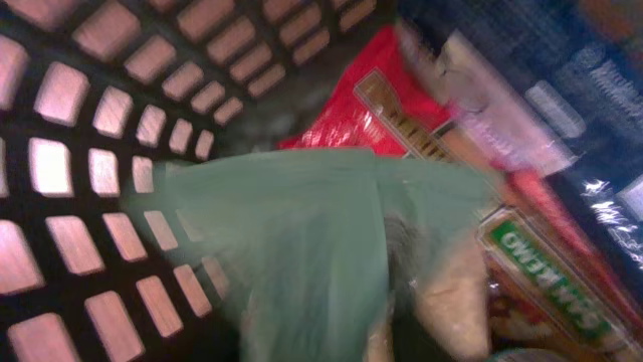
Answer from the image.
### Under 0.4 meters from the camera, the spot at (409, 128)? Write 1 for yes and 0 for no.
1

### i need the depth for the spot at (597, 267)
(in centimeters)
15.8 centimeters

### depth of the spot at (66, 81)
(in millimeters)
126 millimeters

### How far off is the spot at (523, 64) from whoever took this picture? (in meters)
0.140 meters

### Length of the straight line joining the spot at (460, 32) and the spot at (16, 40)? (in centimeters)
17.3 centimeters

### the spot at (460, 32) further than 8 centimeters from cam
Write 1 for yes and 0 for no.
1

